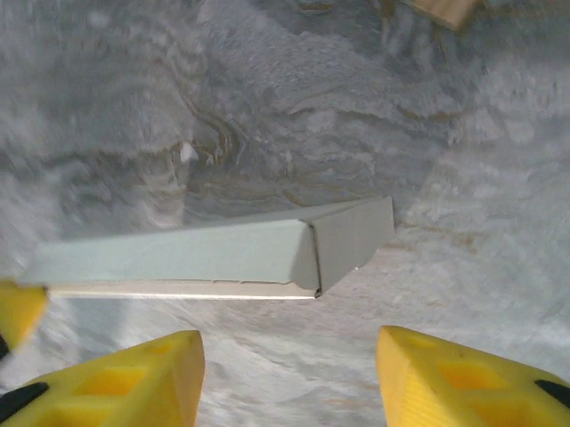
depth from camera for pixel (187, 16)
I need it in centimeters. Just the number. 30.0
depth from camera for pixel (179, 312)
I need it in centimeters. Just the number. 35.5
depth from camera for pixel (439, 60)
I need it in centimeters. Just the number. 21.3
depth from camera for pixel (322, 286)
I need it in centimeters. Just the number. 12.9
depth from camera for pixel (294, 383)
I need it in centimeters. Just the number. 29.9
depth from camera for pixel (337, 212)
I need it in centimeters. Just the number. 15.1
